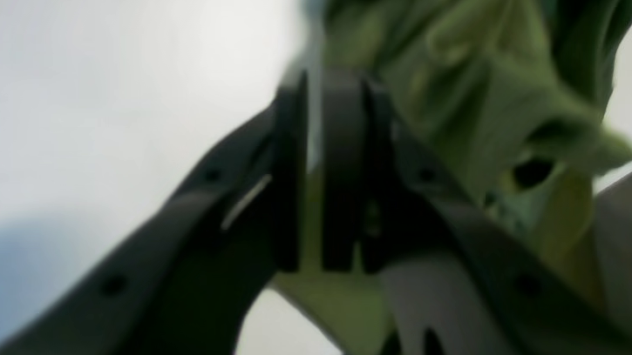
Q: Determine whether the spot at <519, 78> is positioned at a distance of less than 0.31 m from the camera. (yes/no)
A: yes
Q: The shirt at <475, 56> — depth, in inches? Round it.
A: Around 7 in.
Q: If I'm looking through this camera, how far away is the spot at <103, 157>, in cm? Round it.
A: I'd estimate 16 cm.
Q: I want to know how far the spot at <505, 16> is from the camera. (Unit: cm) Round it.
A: 18 cm, roughly.
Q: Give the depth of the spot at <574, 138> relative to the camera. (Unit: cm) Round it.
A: That's 14 cm.
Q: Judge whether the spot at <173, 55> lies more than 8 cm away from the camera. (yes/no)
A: yes
